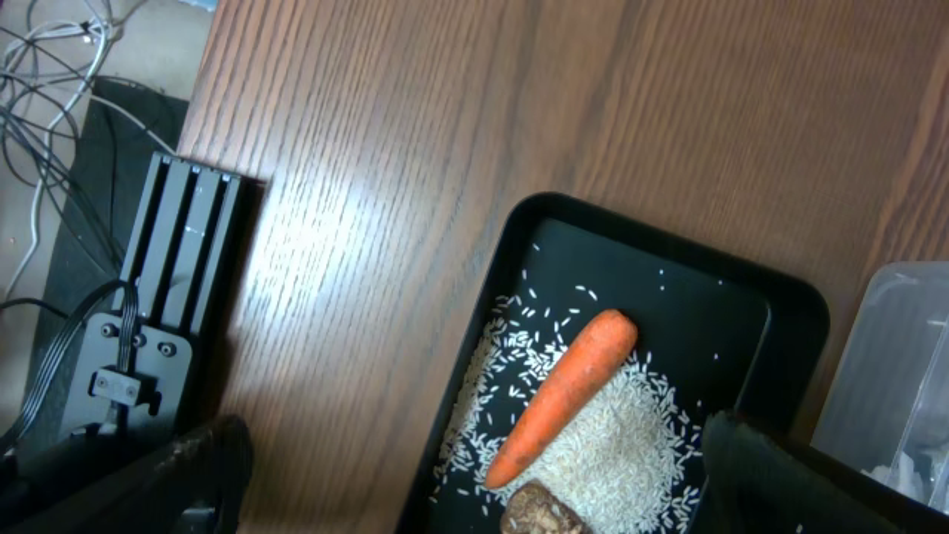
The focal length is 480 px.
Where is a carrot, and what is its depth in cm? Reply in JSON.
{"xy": [584, 370], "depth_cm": 28.1}
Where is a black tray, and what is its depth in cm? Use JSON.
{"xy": [733, 319], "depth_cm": 29.8}
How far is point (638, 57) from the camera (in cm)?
30.0
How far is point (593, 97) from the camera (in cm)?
30.2
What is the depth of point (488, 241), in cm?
30.9
